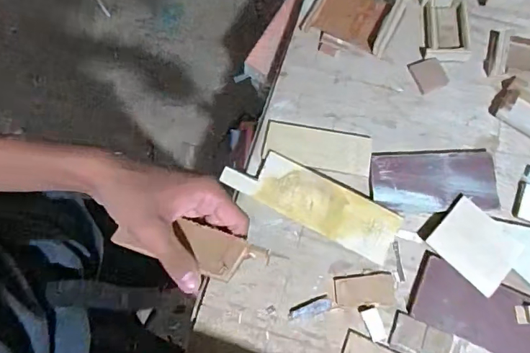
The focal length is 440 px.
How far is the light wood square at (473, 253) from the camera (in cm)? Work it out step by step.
Edge pixels: (442, 218), (508, 274)
Physical size: about 12.9 cm
Size in pixels = sqrt((508 - 442)^2 + (274 - 218)^2) = 87 px
Depth = focal length * physical size / size in pixels = 440 * 12.9 / 87 = 65.2 cm
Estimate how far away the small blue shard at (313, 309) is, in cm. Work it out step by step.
Edge pixels: (289, 317), (332, 300)
Physical size: about 6.8 cm
Size in pixels = sqrt((332 - 289)^2 + (317 - 300)^2) = 46 px
Depth = focal length * physical size / size in pixels = 440 * 6.8 / 46 = 65.0 cm
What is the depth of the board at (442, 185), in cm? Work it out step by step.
Edge pixels: (369, 185), (496, 180)
Physical size: about 19.9 cm
Size in pixels = sqrt((496 - 369)^2 + (185 - 180)^2) = 127 px
Depth = focal length * physical size / size in pixels = 440 * 19.9 / 127 = 68.9 cm
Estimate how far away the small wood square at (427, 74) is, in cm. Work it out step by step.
Edge pixels: (421, 59), (434, 90)
Physical size: about 5.8 cm
Size in pixels = sqrt((434 - 421)^2 + (90 - 59)^2) = 34 px
Depth = focal length * physical size / size in pixels = 440 * 5.8 / 34 = 75.1 cm
